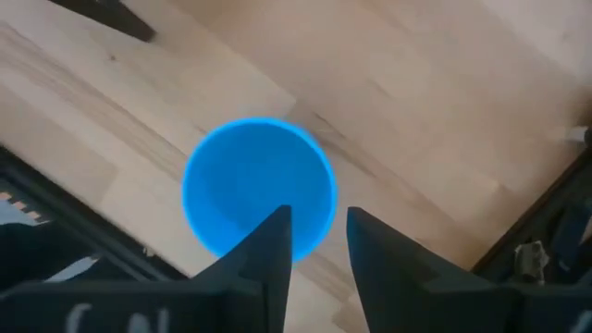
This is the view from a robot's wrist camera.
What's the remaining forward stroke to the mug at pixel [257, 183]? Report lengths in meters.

Something like 0.108 meters.

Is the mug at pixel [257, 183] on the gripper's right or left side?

The answer is left.

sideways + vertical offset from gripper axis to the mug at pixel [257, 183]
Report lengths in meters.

The gripper should go 0.041 meters to the left and 0.034 meters down.

